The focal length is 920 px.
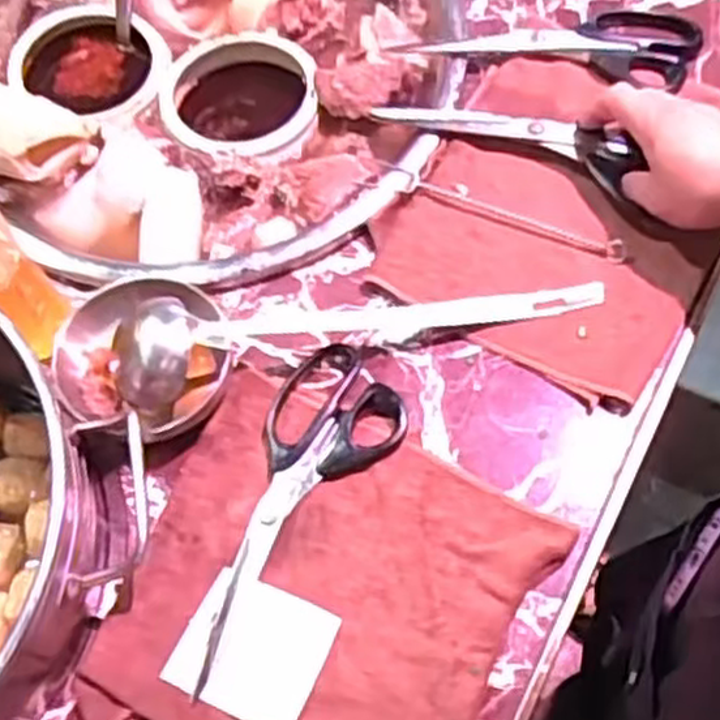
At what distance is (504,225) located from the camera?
68.7cm

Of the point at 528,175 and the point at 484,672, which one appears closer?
the point at 484,672

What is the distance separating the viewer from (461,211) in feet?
2.274

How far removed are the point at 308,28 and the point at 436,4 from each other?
0.354 ft

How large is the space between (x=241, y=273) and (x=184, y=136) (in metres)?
0.133

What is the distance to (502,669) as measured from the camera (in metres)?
0.546

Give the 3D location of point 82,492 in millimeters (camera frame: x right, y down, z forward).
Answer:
(-172, 83, 572)

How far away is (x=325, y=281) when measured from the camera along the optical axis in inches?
27.07

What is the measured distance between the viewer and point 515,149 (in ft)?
2.327

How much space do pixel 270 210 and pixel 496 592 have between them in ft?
1.135

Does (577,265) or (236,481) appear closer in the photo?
(236,481)

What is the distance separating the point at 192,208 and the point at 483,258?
8.86 inches

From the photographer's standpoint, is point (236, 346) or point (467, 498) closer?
point (467, 498)

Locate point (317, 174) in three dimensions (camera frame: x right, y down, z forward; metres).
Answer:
(-0.031, -0.138, 0.717)

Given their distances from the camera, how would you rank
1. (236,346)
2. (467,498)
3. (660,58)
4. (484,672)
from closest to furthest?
(484,672), (467,498), (236,346), (660,58)

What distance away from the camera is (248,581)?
574mm

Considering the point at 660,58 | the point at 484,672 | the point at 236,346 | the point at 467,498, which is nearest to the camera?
the point at 484,672

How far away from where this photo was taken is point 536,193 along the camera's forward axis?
0.694m

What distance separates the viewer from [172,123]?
74.9 centimetres

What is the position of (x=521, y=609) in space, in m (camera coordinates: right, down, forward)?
(0.102, 0.158, 0.562)

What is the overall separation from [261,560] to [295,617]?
43mm

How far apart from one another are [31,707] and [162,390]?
0.214m

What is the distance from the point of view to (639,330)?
64.1 centimetres
